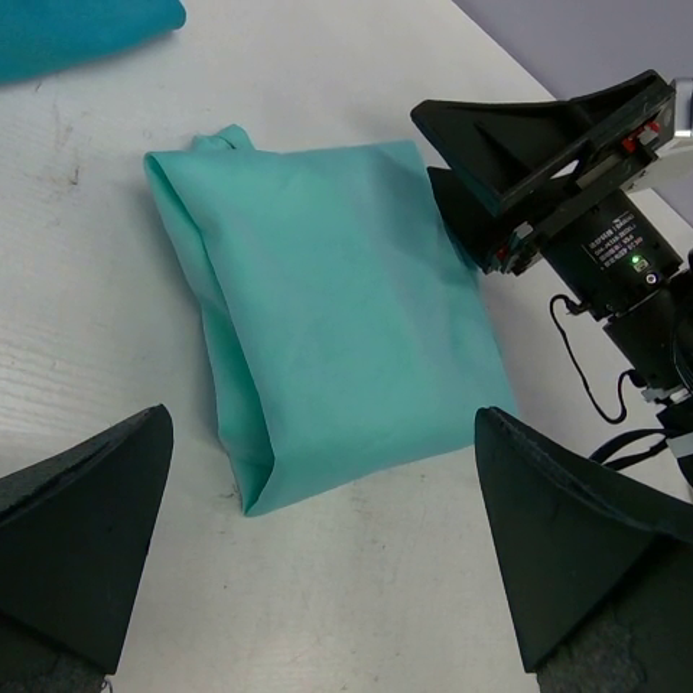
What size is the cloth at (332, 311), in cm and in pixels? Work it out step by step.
Physical size ≈ 17.5 cm
Endpoints: (281, 155), (383, 467)
Size in pixels = sqrt((383 - 281)^2 + (467 - 155)^2) = 328 px
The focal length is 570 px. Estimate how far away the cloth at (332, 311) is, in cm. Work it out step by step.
Distance from the camera = focal length * physical size / size in pixels = 570 * 17.5 / 328 = 30.4 cm
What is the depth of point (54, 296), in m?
0.249
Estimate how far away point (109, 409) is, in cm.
25.7
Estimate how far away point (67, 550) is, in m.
0.093
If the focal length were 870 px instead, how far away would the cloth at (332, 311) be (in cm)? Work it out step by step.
Distance from the camera = focal length * physical size / size in pixels = 870 * 17.5 / 328 = 46.4 cm
